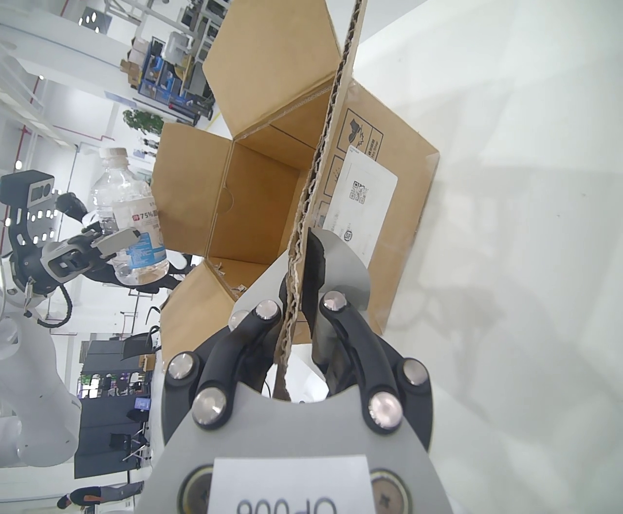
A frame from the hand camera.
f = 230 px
estimated 3D distance, the spot at pixel (512, 304) to the spot at pixel (254, 350)	20.8 centimeters.
the spot at pixel (336, 110) distance from lens	11.0 centimeters.
the spot at pixel (336, 110) ↔ the spot at pixel (79, 71) distance	658.1 centimeters.
estimated depth of the spot at pixel (254, 350)	7.7 centimeters.
